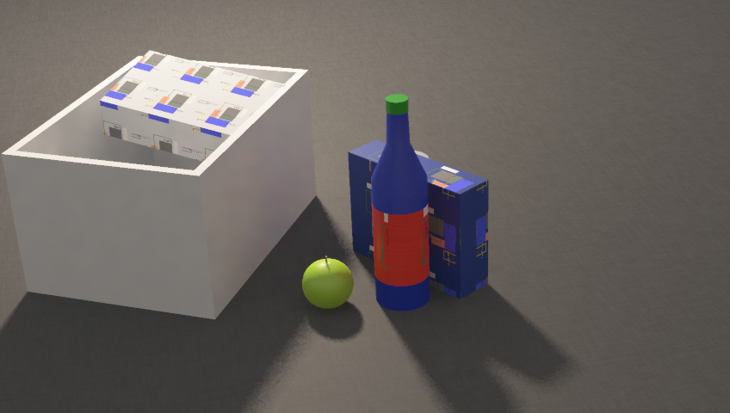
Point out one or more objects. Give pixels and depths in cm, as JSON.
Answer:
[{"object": "box", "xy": [182, 104], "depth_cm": 184.3}]

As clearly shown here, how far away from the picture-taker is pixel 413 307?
1.712 meters

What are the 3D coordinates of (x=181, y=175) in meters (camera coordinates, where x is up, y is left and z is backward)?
(0.040, 0.241, -1.623)

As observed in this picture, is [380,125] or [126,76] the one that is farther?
[380,125]

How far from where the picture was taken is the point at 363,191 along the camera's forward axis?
1.803m

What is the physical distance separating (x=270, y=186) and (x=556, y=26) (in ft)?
3.728

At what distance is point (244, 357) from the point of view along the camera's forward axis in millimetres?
1625

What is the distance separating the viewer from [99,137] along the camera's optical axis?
1.922 meters

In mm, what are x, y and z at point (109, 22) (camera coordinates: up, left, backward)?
(433, 602, -2918)

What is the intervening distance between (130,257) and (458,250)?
45.3 centimetres

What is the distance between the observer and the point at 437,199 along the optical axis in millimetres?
1694

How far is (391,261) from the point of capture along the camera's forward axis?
1.679 metres

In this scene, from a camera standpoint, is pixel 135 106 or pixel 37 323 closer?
pixel 37 323

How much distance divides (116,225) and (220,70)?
347 millimetres

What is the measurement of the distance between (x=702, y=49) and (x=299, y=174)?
3.495ft

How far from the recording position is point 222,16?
2.924 metres

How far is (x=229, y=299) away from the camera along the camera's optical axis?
1752 mm

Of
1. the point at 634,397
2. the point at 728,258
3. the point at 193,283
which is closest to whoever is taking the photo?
the point at 634,397
